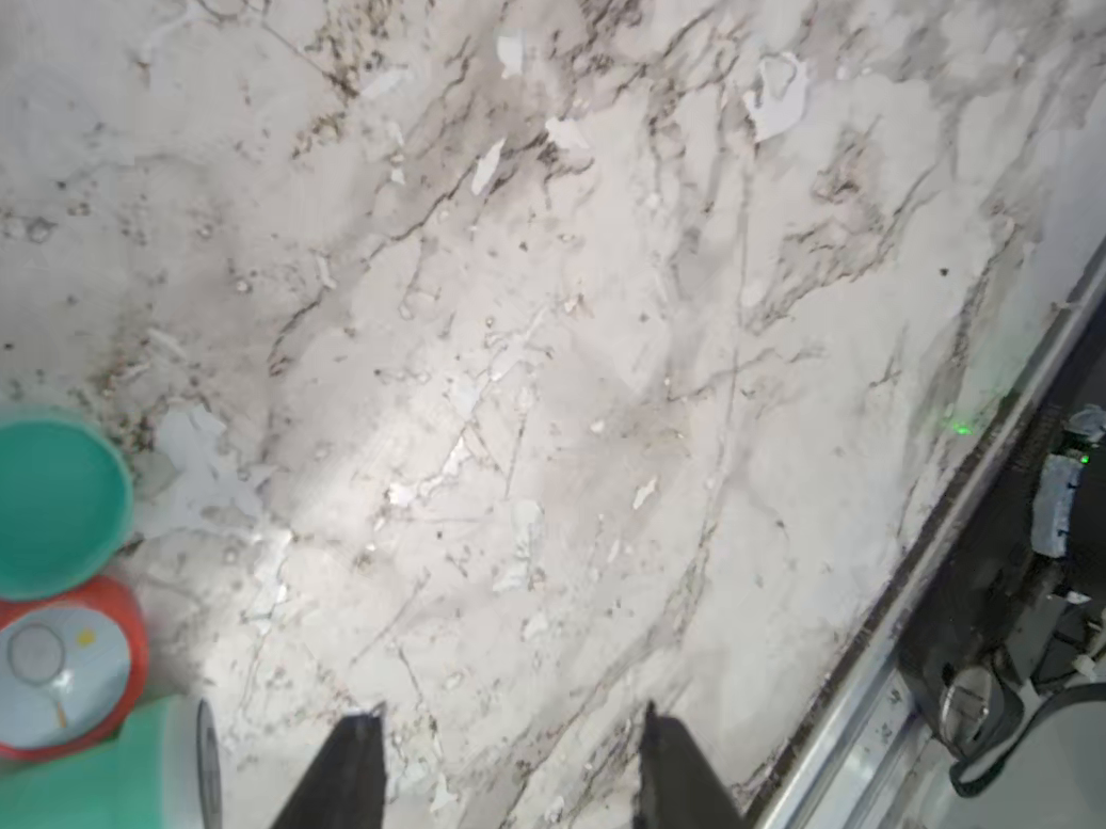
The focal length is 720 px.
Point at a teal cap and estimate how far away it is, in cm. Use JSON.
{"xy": [29, 505], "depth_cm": 10.9}
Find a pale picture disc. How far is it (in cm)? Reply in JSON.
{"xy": [50, 666], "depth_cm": 11.5}
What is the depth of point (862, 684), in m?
0.239
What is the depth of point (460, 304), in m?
0.149
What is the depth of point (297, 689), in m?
0.142
